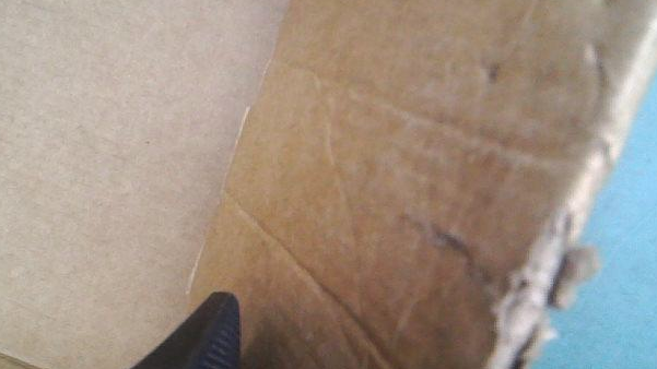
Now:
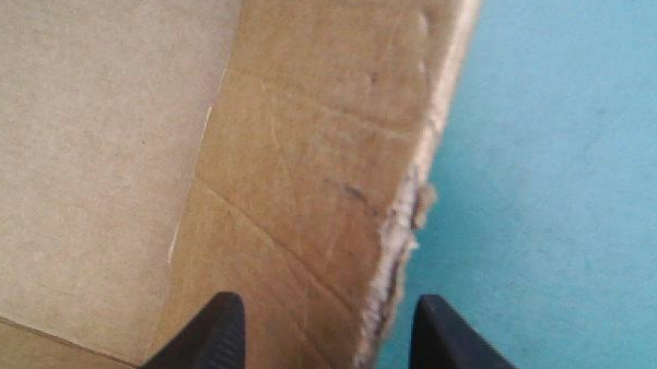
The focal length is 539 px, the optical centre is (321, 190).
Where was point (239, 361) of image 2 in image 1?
on the gripper
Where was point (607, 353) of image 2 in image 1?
out of view
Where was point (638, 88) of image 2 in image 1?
out of view
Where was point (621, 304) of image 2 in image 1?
out of view
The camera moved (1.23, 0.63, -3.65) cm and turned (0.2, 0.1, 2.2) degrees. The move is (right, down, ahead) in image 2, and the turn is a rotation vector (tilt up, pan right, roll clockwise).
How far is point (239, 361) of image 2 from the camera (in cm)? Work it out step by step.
In image 1: it moves with the camera, so can't triangulate
Depth by eye ≈ 11.4 cm
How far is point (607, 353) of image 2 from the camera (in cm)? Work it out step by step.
In image 1: out of view, so can't triangulate
Depth by eye ≈ 20.5 cm
